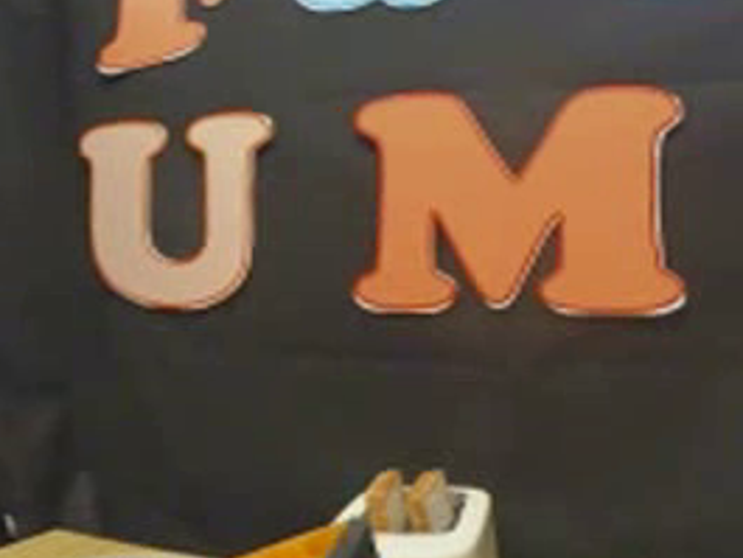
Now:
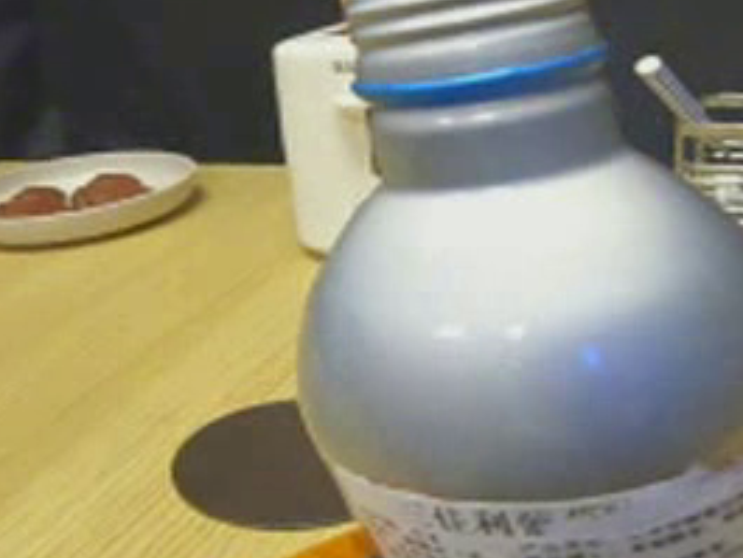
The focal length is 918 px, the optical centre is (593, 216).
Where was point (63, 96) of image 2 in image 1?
[93, 466]
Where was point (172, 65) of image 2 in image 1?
[197, 472]
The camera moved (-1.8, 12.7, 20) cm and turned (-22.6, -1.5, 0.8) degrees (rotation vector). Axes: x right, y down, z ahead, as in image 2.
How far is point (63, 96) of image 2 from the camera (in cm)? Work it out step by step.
Match in image 1: (93, 466)
Lens distortion: too large to triangulate
Depth ≈ 90.7 cm
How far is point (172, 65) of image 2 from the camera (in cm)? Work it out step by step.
Match in image 1: (197, 472)
Lens distortion: too large to triangulate
Depth ≈ 87.8 cm
